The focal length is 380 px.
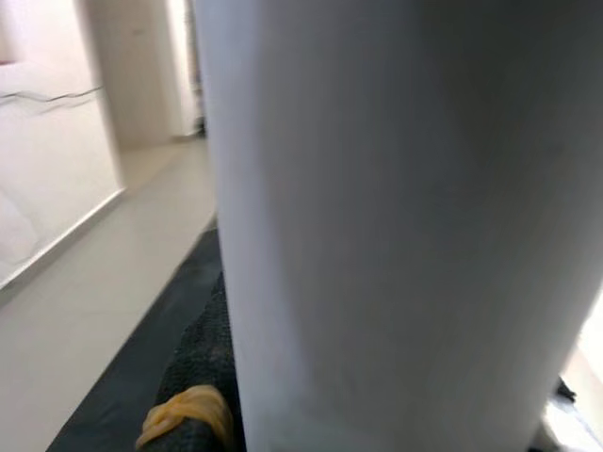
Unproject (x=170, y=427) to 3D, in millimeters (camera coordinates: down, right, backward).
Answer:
(32, -21, -60)

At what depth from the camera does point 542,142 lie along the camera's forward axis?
0.045 metres

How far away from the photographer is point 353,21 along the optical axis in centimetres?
4.3

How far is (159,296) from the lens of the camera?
37.4 centimetres

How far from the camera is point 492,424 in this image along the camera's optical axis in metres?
0.063

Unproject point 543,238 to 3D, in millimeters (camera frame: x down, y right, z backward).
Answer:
(2, 30, -50)

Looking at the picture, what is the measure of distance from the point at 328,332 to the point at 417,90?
37 millimetres

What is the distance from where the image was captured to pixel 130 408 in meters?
0.263

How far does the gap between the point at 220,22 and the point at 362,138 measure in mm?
23

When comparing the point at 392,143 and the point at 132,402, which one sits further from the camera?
the point at 132,402

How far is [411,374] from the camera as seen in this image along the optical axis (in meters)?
0.060

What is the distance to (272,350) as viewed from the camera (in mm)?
63

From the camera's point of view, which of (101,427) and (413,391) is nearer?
(413,391)

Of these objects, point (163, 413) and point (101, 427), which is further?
point (101, 427)

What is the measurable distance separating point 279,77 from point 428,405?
0.178 ft

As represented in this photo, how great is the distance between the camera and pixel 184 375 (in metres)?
0.068

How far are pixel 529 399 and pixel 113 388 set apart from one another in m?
0.294

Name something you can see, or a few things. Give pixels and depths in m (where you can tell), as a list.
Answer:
- broad white table leg (396,227): 0.051 m
- yellow band (184,412)
